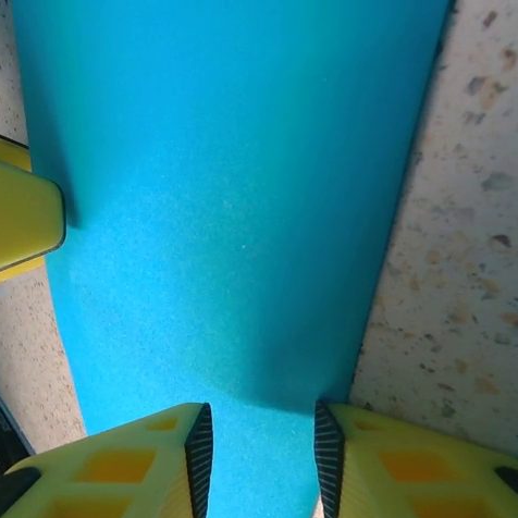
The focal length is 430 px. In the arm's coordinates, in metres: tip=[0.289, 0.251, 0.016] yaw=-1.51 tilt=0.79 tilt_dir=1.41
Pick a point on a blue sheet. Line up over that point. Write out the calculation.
Blue sheet: pixel (224, 142)
Going straight down, the gripper lands at: (293, 404)
Error right in the image ≈ -0.019 m
Error up in the image ≈ 0.059 m
Image right, in the arm's axes = (cos(yaw), sin(yaw)) = (cos(-1.51), sin(-1.51)) = (0.061, -0.998)
Image up, in the arm's axes = (-sin(yaw), cos(yaw)) = (0.998, 0.061)
Move = error right × image right + error up × image up = -0.019 × (0.061, -0.998) + 0.059 × (0.998, 0.061) = (0.058, 0.023) m
New position = tip + move = (0.289, 0.251) + (0.058, 0.023) = (0.347, 0.274) m
Distance to move = √(0.058² + 0.023²) = 0.062 m
Lined up before the move (within 0.02 m)? 0.062 ≥ 0.02, so no
